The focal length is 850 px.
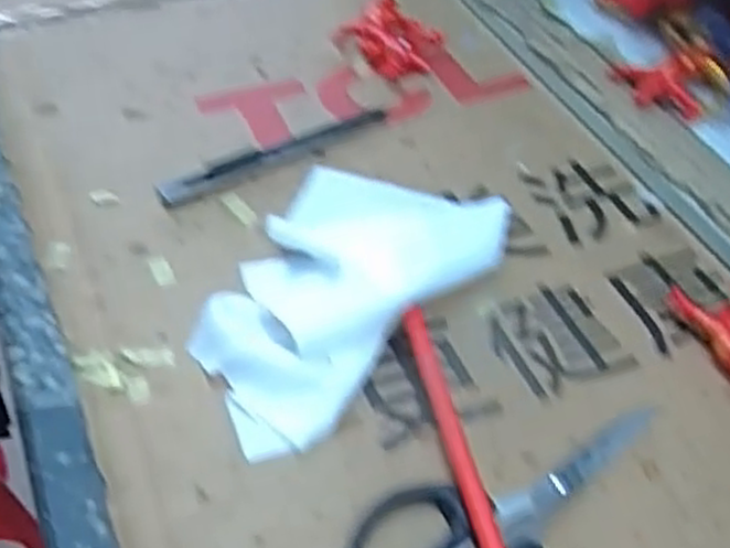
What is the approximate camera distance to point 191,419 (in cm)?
30.7

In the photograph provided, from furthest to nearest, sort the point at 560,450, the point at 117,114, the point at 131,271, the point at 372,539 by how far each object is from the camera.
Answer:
the point at 117,114 > the point at 131,271 > the point at 560,450 > the point at 372,539

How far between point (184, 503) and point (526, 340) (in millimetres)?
148

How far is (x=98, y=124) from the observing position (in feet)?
1.394

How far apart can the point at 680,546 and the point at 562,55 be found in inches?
10.74

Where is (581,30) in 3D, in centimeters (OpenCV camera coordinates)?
(11.8, -13.3, 47.5)

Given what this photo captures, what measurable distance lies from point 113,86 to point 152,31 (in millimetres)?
59

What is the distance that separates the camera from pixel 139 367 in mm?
324

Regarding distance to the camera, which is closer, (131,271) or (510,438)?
(510,438)

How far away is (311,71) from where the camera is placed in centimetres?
46.4

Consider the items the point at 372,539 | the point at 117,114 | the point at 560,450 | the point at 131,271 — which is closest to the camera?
the point at 372,539

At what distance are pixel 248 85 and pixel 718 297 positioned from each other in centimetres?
25.2

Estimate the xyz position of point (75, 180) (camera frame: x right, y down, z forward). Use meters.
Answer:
(-0.136, -0.044, 0.396)

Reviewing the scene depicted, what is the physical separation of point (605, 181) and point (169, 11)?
26.8 cm

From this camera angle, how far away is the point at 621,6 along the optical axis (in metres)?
0.472

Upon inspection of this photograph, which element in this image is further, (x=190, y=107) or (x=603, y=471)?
(x=190, y=107)

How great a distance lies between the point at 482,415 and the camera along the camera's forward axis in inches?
12.53

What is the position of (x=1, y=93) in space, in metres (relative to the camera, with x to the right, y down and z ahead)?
(-0.190, -0.094, 0.442)

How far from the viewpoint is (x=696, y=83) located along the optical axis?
0.420m

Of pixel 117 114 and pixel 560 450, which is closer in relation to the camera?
pixel 560 450

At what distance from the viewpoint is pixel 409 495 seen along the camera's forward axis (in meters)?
0.286

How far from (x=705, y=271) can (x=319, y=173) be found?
0.178 metres

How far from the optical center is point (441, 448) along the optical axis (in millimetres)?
306
